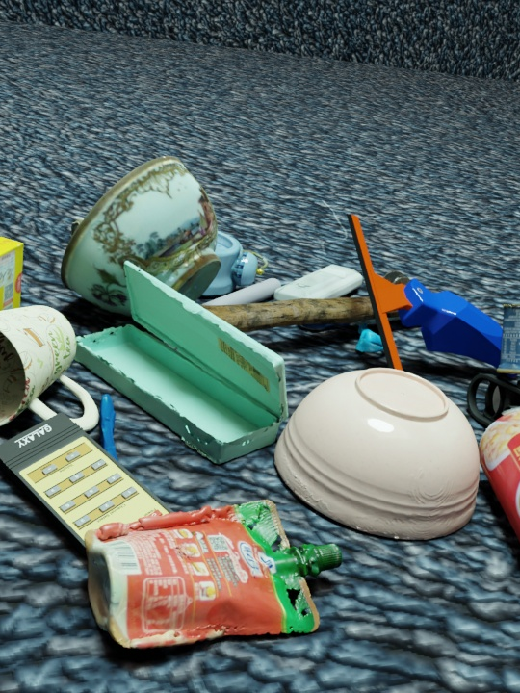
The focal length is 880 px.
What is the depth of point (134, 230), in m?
0.77
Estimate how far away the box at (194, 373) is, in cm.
69.7
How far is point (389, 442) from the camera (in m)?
0.60
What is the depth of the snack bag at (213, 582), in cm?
50.6
